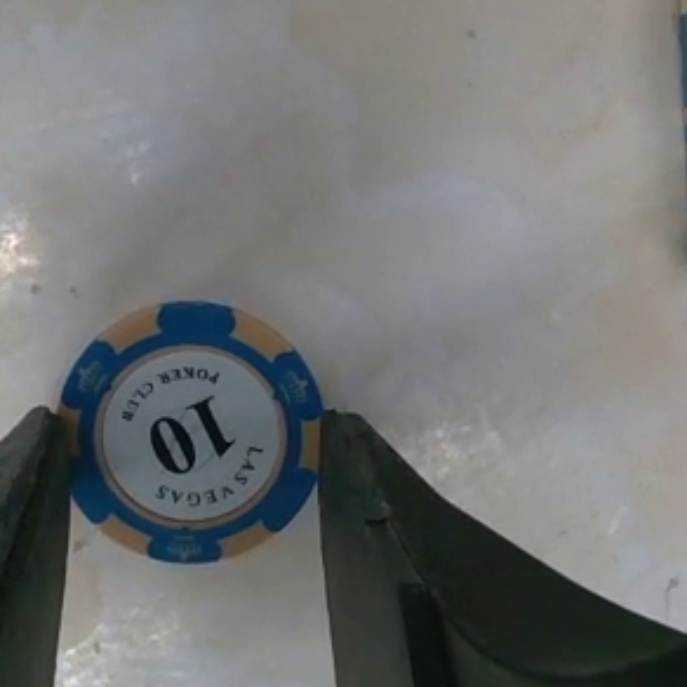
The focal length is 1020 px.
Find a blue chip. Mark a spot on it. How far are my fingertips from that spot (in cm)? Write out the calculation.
Where the fingertips would meet: pixel (206, 429), depth ~ 14.9 cm
Blue chip: pixel (187, 401), depth ~ 14.8 cm
Forward = object depth - fingertip depth = 14.8 - 14.9 = -0.1 cm
Right of the fingertips ~ -0.3 cm
Down from the fingertips ~ -0.4 cm
Straight-line distance = sqrt(forward**2 + right**2 + down**2) = sqrt((-0.1)**2 + (-0.3)**2 + (-0.4)**2) = 0.5 cm
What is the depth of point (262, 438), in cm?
14.9
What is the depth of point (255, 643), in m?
0.158
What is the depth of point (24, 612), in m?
0.095
